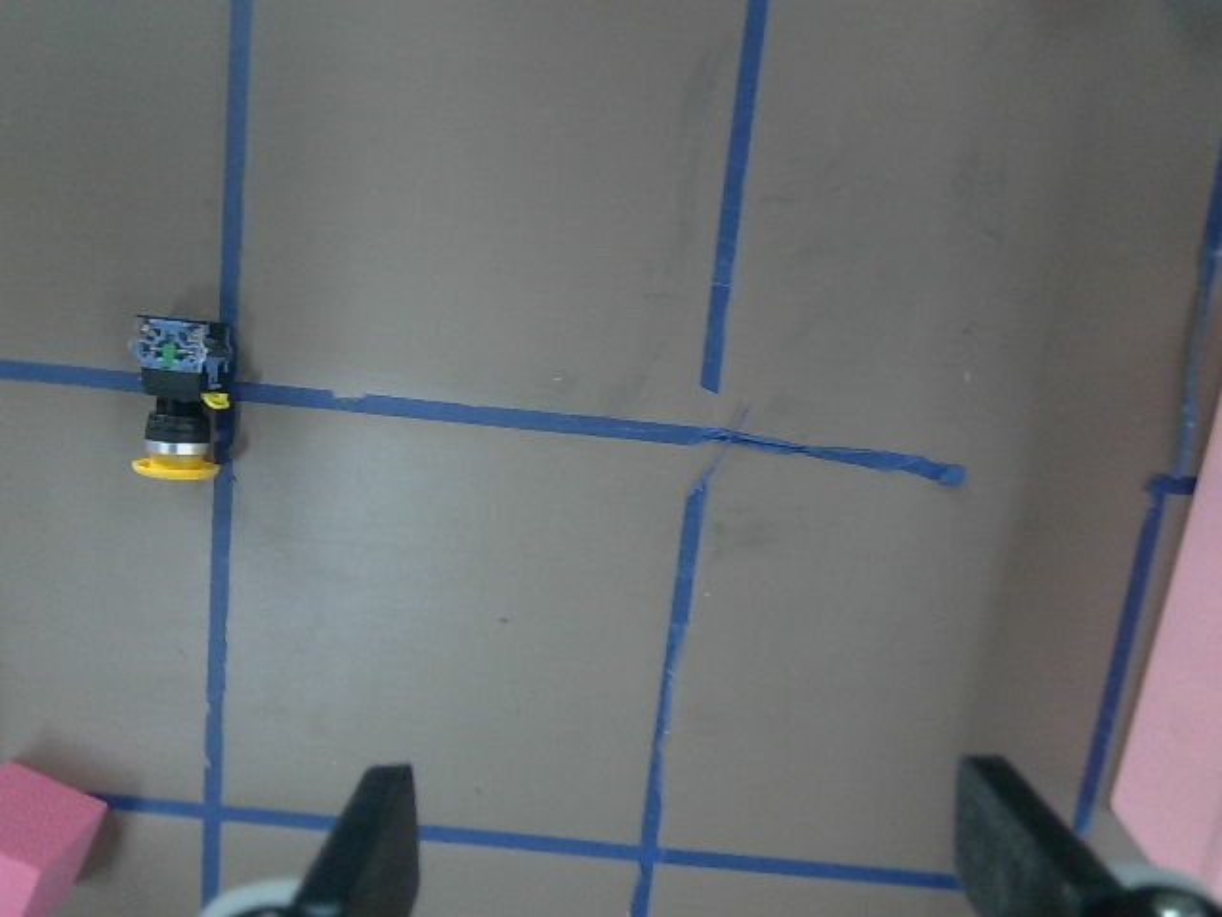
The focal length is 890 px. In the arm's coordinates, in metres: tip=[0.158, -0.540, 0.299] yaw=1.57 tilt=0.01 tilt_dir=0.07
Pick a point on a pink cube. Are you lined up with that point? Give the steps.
Pink cube: at (48, 820)
Where the gripper would land: (642, 509)
Offset right in the picture ≈ -0.311 m
Offset up in the picture ≈ -0.154 m
Picture right, in the arm's axes = (cos(yaw), sin(yaw)) = (cos(1.57), sin(1.57)) = (0.001, 1.000)
Picture up, in the arm's axes = (-sin(yaw), cos(yaw)) = (-1.000, 0.001)
Move = offset right × picture right + offset up × picture up = -0.311 × (0.001, 1.000) + (-0.154) × (-1.000, 0.001) = (0.154, -0.311) m
New position = tip + move = (0.158, -0.540) + (0.154, -0.311) = (0.312, -0.851) m
Length of the move = √(0.154² + (-0.311)²) = 0.347 m
Lined up (within 0.02 m)? 0.347 ≥ 0.02, so no
